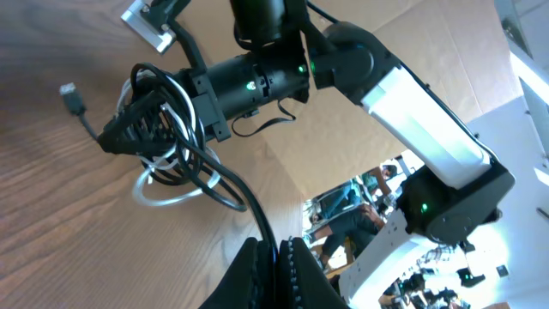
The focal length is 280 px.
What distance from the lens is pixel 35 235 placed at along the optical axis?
26.8 centimetres

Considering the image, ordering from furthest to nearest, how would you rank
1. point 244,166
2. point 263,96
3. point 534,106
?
point 534,106 > point 244,166 > point 263,96

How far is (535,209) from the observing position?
3.438 m

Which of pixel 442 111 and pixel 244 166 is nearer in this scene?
pixel 442 111

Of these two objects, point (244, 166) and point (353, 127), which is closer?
point (244, 166)

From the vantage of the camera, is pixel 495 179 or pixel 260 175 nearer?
pixel 495 179

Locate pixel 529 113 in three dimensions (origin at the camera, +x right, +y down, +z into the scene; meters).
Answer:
(2.813, -0.457, 3.064)

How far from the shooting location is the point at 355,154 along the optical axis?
998mm

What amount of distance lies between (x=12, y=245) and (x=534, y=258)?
203.07 inches

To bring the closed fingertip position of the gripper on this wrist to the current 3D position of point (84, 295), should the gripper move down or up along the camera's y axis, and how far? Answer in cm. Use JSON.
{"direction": "down", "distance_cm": 10.9}

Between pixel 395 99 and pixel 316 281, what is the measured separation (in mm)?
266

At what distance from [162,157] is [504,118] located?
395.4 cm

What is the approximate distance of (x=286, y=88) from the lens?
28.5 centimetres

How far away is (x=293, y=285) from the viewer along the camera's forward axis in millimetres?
69

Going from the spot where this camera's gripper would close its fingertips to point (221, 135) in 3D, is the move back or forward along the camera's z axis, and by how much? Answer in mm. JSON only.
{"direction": "forward", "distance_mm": 152}

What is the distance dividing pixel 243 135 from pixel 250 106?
559mm

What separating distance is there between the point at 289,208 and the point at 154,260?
22.19 inches

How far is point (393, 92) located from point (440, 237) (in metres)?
0.217

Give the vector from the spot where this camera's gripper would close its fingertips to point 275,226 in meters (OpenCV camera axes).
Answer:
(-0.001, 0.157, 0.654)

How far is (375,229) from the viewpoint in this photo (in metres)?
1.970

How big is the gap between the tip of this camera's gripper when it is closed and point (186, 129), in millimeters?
167

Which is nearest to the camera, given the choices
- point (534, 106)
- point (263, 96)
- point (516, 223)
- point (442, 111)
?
point (263, 96)

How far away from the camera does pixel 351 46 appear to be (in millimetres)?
256

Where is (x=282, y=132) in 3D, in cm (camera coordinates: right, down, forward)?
(2.2, -8.0, 100.6)

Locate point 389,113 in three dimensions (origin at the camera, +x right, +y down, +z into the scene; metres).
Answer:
(0.121, -0.044, 0.298)

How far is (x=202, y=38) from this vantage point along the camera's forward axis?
0.900 metres

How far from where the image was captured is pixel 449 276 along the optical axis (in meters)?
3.388
